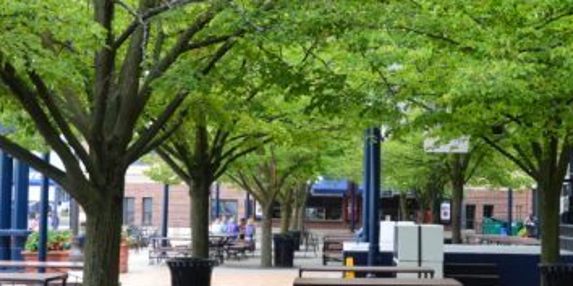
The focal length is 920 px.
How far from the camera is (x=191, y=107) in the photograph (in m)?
11.1

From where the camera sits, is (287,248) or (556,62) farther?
(287,248)

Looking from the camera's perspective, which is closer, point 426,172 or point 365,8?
point 365,8

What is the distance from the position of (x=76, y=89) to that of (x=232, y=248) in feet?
67.2

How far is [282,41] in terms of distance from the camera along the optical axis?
8.28m

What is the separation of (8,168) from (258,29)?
12691mm

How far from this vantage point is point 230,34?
913 cm

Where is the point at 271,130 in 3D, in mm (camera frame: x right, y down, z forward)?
(-263, -220, 15869)

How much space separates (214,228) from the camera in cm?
4134

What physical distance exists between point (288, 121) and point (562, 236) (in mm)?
10384

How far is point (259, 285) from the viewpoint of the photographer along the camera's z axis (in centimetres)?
2129

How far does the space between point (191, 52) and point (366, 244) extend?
28.5 ft

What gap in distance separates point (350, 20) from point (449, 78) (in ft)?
8.41

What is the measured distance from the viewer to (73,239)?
3028 centimetres

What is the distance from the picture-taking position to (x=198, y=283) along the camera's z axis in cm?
1429

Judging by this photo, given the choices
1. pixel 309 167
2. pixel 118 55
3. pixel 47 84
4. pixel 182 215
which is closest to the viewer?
pixel 47 84

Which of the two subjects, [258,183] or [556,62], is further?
[258,183]

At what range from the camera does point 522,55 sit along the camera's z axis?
923 cm

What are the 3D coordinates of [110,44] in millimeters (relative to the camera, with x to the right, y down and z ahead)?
(-1664, -934, 8839)

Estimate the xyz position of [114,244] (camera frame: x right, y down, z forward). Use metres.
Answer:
(-1.64, 0.97, 8.78)

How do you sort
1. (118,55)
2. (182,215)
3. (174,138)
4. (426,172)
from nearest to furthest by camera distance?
(118,55)
(174,138)
(426,172)
(182,215)

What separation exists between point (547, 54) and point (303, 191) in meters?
30.2

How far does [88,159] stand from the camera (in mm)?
8747
